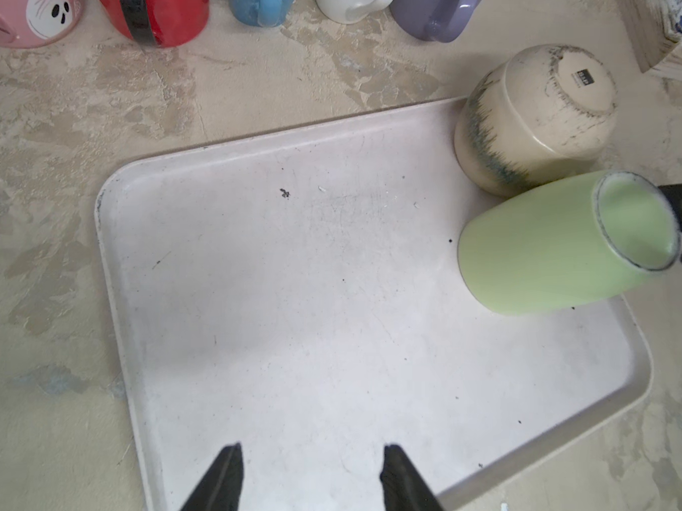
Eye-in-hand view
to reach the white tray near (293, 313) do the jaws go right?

No.

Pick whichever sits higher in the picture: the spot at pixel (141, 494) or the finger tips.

The finger tips.

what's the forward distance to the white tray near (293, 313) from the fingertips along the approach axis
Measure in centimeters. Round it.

13

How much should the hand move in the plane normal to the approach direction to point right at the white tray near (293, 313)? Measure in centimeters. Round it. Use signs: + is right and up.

[-1, -6]

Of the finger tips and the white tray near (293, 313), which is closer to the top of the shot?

The white tray near (293, 313).

